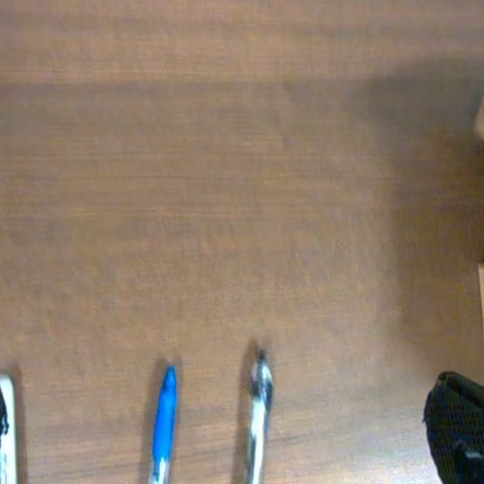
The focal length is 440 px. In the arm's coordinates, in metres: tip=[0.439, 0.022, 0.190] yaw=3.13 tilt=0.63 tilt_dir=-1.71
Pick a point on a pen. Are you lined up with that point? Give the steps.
Pen: pixel (166, 410)
Spot straight below the gripper: (192, 342)
Gap right in the image ≈ -0.017 m
Gap up in the image ≈ -0.042 m
Image right, in the arm's axes = (cos(yaw), sin(yaw)) = (cos(3.13), sin(3.13)) = (-1.000, 0.012)
Image up, in the arm's axes = (-sin(yaw), cos(yaw)) = (-0.012, -1.000)
Move = gap right × image right + gap up × image up = -0.017 × (-1.000, 0.012) + (-0.042) × (-0.012, -1.000) = (0.018, 0.042) m
Target = tip + move = (0.439, 0.022) + (0.018, 0.042) = (0.457, 0.064) m
Distance to move = √(0.018² + 0.042²) = 0.046 m
Lined up (within 0.02 m)? 0.046 ≥ 0.02, so no
